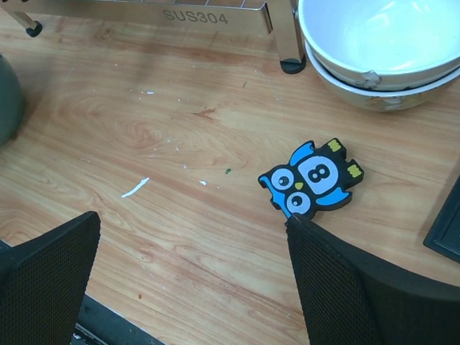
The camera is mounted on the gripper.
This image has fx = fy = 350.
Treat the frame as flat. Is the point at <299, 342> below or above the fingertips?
below

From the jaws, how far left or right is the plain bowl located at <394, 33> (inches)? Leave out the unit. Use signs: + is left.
-5.7

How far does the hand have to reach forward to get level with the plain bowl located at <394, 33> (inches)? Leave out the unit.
6.3

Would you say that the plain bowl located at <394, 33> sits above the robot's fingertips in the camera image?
yes

